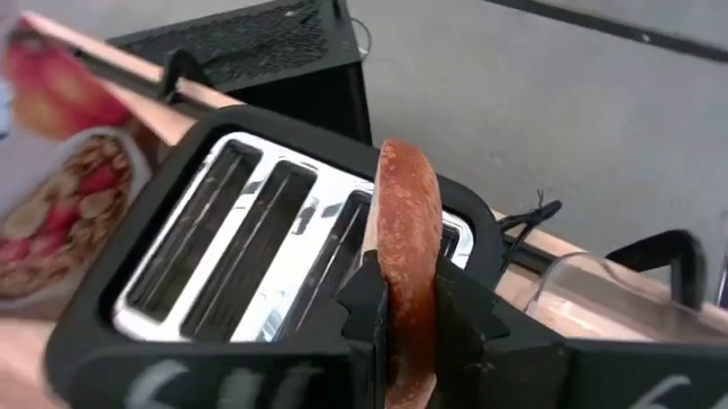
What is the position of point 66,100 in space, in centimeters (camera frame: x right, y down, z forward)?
(-21.6, -7.7, 26.3)

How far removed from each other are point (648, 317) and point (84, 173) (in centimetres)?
51.3

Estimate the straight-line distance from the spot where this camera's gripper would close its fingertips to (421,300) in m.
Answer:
0.023

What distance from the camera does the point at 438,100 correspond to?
1481 millimetres

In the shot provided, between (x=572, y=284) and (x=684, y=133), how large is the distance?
1.385m

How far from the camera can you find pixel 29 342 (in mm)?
394

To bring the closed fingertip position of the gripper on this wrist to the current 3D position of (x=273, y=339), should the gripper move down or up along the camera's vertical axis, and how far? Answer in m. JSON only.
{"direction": "down", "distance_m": 0.060}

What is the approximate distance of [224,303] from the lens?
0.228m

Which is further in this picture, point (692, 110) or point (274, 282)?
point (692, 110)

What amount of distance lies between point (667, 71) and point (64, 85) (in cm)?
184.6

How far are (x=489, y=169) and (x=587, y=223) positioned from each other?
370mm

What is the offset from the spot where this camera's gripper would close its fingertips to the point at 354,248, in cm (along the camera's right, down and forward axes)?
(-1.8, 0.8, 12.7)

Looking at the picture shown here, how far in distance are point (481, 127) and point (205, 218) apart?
4.360 feet

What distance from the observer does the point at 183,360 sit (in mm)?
35

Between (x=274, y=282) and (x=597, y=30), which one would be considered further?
(x=597, y=30)

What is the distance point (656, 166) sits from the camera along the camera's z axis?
1276 millimetres

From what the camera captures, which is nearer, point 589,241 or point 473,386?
point 473,386

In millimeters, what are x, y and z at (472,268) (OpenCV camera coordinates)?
(63, 36, 216)

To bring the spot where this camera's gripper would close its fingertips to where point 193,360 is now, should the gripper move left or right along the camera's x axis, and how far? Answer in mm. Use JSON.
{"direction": "left", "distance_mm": 27}

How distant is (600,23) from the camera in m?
1.539

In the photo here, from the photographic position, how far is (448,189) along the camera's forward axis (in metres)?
0.234

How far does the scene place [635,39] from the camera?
149.4 cm

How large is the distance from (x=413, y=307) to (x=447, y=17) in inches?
71.70

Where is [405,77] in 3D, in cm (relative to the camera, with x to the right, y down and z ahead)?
(16.8, -53.9, 153.7)

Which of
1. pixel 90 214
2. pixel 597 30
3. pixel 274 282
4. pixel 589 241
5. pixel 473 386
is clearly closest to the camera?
pixel 473 386

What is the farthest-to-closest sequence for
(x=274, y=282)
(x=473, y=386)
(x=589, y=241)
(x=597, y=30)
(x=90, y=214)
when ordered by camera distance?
(x=597, y=30)
(x=589, y=241)
(x=90, y=214)
(x=274, y=282)
(x=473, y=386)

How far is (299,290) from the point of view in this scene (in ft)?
0.748
